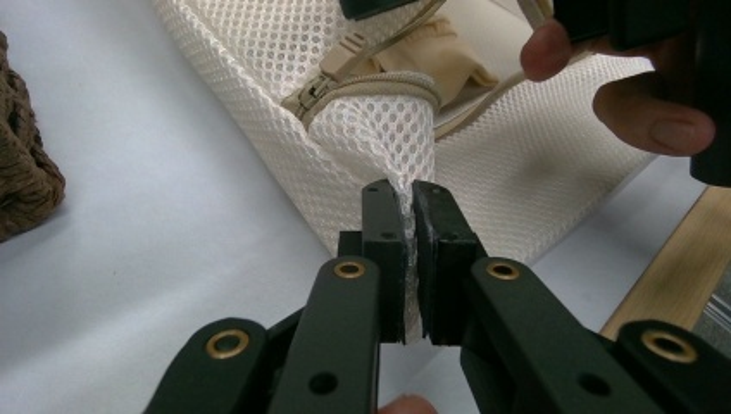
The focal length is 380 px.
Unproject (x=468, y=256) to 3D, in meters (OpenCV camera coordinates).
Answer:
(0.021, 0.010, 0.075)

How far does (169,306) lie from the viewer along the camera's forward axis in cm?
11.5

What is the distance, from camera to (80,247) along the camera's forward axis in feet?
0.395

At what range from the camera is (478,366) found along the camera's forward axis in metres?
0.070

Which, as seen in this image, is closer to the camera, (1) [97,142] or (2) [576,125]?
(1) [97,142]

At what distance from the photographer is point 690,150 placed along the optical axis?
0.366ft

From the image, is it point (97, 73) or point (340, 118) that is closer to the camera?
point (340, 118)

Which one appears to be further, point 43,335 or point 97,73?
point 97,73

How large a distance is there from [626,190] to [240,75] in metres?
0.189

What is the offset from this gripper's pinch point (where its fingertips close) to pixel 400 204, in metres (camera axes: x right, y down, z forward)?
(-0.001, -0.003, -0.012)

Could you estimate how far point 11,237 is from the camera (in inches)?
4.55

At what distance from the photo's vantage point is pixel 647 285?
15.1 centimetres

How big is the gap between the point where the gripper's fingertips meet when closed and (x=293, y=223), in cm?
4.6

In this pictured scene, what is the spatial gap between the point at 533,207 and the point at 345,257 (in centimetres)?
11.5

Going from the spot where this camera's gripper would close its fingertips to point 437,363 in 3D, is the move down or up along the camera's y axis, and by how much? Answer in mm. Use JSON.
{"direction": "down", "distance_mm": 48}

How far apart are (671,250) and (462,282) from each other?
147 mm

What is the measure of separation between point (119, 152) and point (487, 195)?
0.485 feet

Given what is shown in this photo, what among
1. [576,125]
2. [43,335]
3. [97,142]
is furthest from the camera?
[576,125]

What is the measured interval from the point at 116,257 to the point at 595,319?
17.0 centimetres

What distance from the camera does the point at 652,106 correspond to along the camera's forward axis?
0.116 m

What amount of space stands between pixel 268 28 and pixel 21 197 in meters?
0.106

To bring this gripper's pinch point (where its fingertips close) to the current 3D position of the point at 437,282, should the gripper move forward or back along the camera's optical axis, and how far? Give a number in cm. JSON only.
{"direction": "back", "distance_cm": 3.5}

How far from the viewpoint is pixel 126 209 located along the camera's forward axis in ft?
0.430

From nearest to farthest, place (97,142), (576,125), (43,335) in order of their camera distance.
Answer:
(43,335) → (97,142) → (576,125)

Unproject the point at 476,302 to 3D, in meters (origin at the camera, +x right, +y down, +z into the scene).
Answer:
(0.020, 0.017, 0.067)

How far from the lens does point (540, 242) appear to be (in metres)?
0.150

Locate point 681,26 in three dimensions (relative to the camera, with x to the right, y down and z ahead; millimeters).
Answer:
(84, -48, 99)
